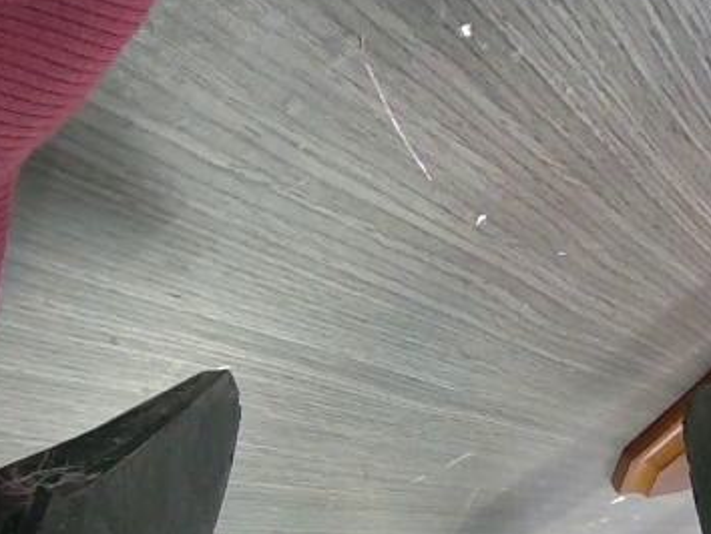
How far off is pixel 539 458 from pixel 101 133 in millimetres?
251

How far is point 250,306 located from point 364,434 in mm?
87

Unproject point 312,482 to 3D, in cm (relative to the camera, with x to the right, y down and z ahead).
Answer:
(-1.4, 7.3, 26.7)

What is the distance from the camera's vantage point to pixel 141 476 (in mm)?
109

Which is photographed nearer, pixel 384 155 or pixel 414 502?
pixel 384 155

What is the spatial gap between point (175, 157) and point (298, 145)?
0.073 feet

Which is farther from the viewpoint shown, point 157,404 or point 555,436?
point 555,436

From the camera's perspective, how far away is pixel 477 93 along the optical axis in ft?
0.519

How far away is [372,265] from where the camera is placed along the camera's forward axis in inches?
7.43

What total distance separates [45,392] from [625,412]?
0.778 feet

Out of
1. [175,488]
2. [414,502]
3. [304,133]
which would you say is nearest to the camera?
[175,488]

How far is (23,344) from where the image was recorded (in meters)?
0.169

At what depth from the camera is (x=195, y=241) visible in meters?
0.164

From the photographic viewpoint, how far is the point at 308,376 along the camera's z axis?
21.6 centimetres

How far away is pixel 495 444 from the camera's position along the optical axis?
30.1cm

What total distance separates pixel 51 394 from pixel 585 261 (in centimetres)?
14.2

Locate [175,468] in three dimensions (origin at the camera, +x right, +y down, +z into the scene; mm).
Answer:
(-27, 30, 121)

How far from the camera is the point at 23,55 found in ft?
0.310

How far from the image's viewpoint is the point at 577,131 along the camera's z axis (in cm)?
17.7

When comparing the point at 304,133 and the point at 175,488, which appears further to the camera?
the point at 304,133

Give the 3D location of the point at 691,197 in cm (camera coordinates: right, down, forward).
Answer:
(9.6, -2.0, 21.6)

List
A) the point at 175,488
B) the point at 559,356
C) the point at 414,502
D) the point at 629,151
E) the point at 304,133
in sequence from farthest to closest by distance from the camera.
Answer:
the point at 414,502 → the point at 559,356 → the point at 629,151 → the point at 304,133 → the point at 175,488

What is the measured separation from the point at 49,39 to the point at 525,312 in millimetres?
165
